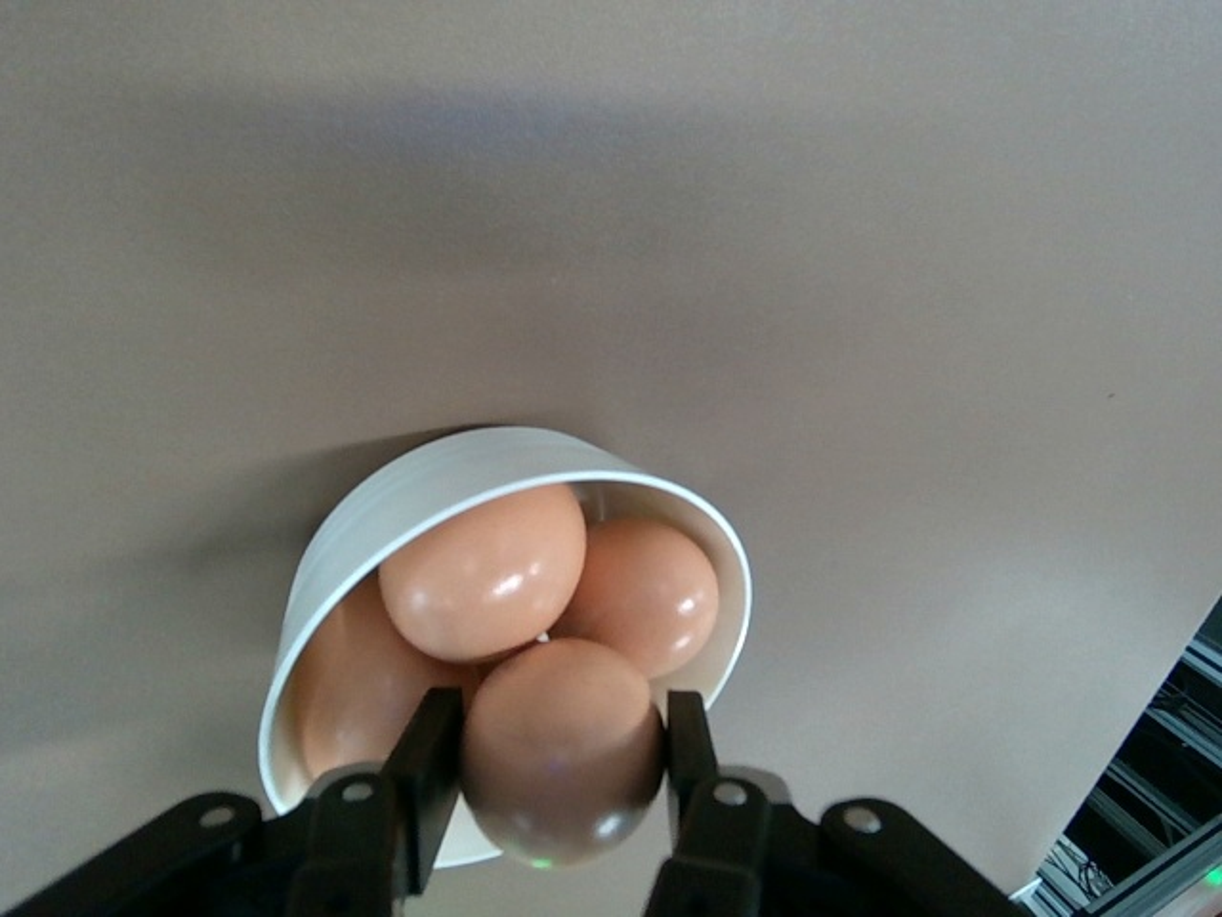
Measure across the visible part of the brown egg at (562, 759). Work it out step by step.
True size ≈ 4.2 cm
Edges: (562, 640), (562, 864)
Size in the image = 864 − 640 = 224 px
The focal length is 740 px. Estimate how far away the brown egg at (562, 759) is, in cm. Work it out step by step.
Depth = focal length × true size / size in the image = 740 × 4.2 / 224 = 13.9 cm
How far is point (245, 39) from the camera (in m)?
0.124
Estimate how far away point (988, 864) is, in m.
0.600
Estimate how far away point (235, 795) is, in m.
0.114
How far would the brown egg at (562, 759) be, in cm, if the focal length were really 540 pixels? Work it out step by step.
Depth = focal length × true size / size in the image = 540 × 4.2 / 224 = 10.1 cm
